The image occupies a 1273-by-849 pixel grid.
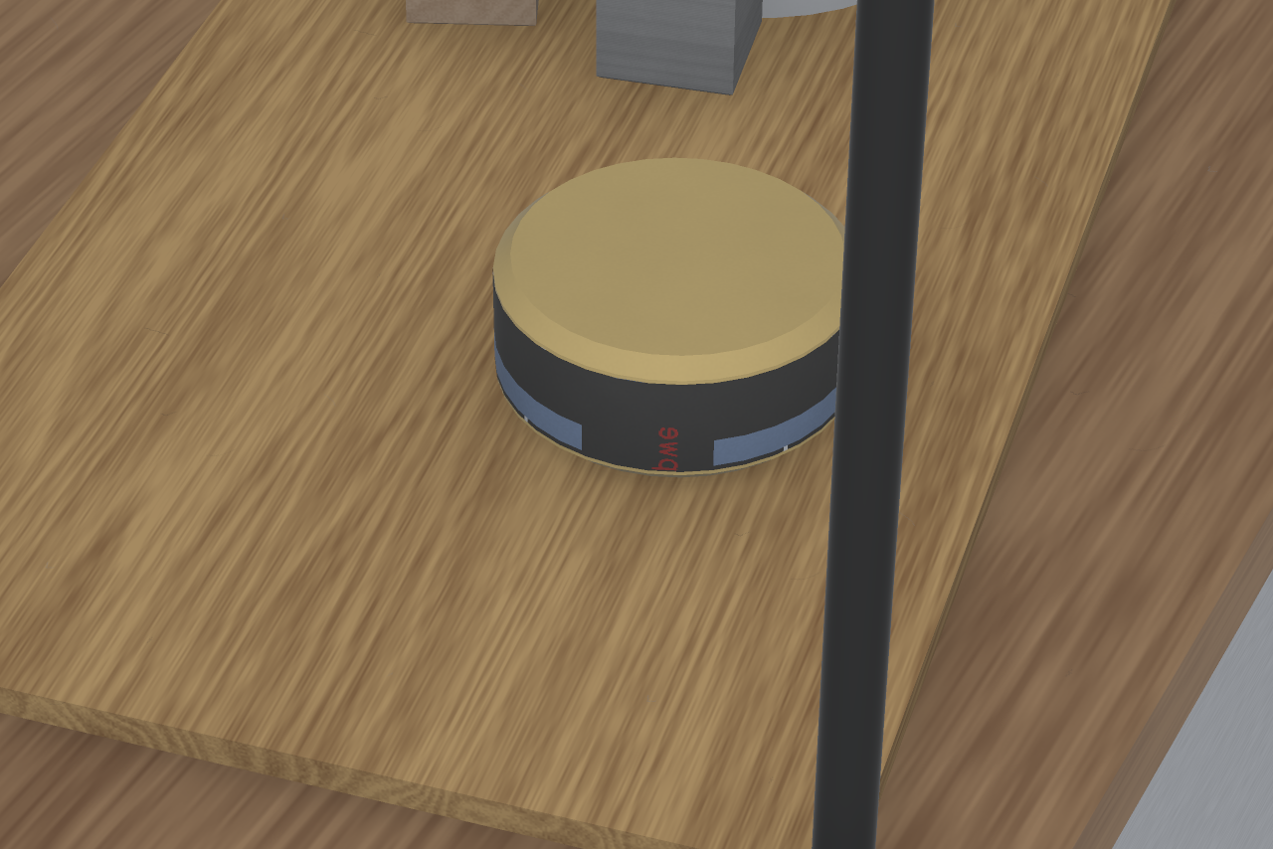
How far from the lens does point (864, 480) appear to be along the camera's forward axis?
2.079 ft

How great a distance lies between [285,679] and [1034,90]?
0.29 metres

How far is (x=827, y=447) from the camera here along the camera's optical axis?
814 millimetres

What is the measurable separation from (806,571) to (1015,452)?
2.86 inches

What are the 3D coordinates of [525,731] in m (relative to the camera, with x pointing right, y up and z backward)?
(-0.023, -0.064, -0.740)

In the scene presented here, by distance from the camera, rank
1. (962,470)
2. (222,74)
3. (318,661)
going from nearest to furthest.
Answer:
(318,661) < (962,470) < (222,74)

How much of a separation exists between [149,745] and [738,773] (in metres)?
0.12

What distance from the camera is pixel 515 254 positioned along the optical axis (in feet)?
2.66

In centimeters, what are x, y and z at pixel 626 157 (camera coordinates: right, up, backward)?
(-0.3, 6.8, -90.5)

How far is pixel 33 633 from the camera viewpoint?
76.3 centimetres

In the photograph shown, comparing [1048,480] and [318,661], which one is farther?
[1048,480]

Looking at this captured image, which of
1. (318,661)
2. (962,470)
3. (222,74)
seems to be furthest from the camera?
(222,74)

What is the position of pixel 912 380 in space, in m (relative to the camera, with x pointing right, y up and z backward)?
(0.065, 0.010, -0.834)

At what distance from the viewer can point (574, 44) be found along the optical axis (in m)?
0.95

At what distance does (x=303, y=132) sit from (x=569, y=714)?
0.23 m

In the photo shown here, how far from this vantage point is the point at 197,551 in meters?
0.78

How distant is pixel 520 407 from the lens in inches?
31.98

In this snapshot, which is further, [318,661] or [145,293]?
[145,293]

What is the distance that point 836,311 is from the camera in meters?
0.80

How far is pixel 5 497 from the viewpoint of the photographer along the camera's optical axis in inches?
31.42

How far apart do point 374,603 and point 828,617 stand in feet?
0.48

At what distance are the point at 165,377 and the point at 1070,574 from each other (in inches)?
8.51

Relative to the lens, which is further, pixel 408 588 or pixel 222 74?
pixel 222 74
